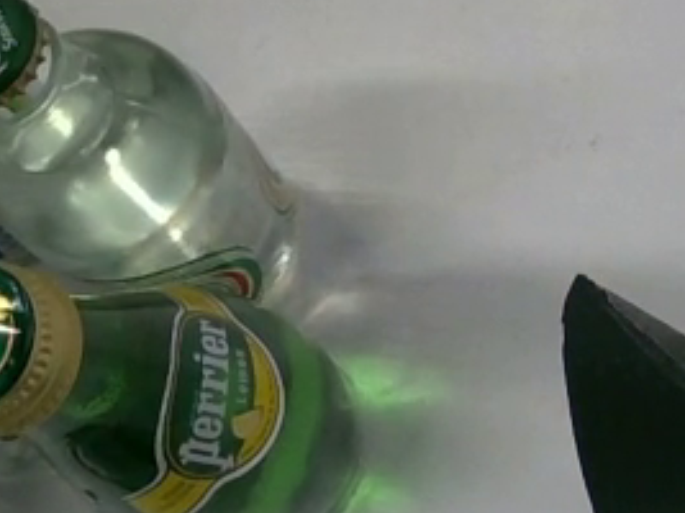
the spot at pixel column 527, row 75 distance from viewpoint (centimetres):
35.3
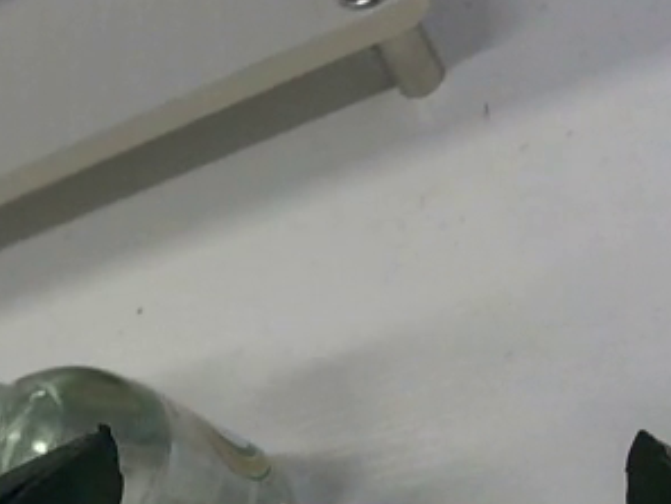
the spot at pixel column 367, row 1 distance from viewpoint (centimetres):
38.6
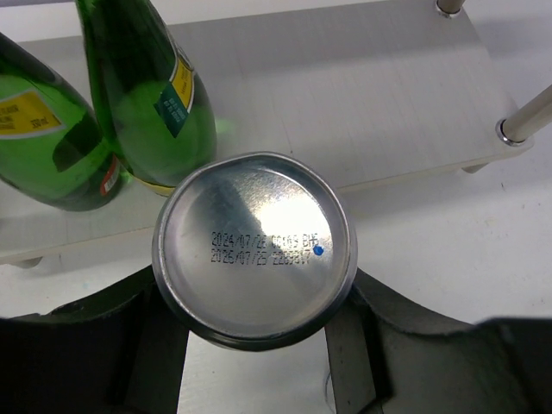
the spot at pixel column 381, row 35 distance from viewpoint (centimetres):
34.1
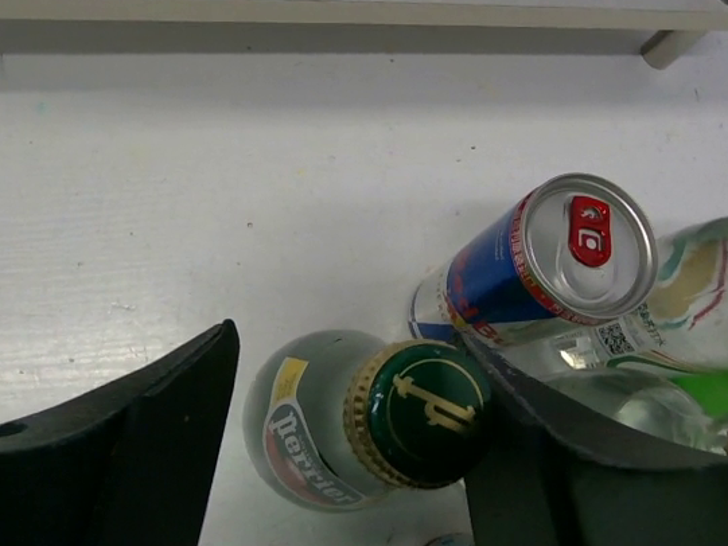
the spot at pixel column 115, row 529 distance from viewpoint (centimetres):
7.7
